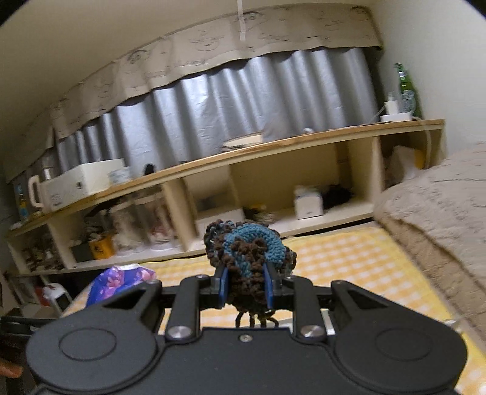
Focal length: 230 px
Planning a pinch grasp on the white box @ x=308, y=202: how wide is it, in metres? 0.102
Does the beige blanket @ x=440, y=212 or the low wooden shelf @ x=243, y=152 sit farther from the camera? low wooden shelf
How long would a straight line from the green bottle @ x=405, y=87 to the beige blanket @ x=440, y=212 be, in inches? 25.8
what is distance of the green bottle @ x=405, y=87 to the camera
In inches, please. 26.3
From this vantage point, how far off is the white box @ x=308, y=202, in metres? 0.771
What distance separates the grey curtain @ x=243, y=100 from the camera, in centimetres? 90.1
